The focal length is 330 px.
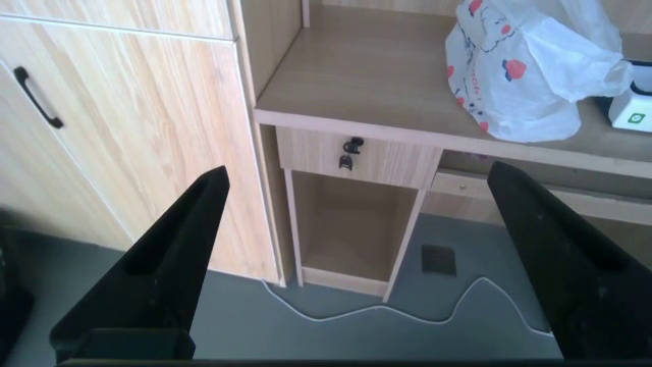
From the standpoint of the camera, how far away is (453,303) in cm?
101.6

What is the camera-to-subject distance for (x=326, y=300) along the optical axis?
3.320 feet

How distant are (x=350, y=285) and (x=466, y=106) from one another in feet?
2.08

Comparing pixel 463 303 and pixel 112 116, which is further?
pixel 463 303

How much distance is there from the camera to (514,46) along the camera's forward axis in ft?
1.31

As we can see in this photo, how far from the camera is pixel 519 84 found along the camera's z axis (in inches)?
16.57

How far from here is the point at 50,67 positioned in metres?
0.54

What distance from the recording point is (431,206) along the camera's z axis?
3.867 feet

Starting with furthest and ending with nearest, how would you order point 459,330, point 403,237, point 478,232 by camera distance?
point 478,232 > point 459,330 > point 403,237

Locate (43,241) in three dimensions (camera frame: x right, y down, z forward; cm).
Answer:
(-90.9, 16.1, 108.3)

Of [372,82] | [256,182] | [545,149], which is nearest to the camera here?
[545,149]

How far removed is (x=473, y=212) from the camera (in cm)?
116.0

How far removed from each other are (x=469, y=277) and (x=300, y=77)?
834mm

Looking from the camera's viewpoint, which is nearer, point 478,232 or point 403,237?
point 403,237

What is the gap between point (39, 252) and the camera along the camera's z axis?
41.67 inches

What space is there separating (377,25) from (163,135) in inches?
19.63

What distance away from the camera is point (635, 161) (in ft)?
1.56

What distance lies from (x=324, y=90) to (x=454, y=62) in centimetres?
21.9

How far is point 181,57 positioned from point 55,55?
0.22m

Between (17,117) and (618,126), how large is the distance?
105.4 cm

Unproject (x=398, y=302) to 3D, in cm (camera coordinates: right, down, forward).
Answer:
(22.1, 33.6, 101.4)

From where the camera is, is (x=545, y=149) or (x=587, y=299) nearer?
(x=587, y=299)

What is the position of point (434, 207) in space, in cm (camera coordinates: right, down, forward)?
(38.2, 5.8, 117.9)
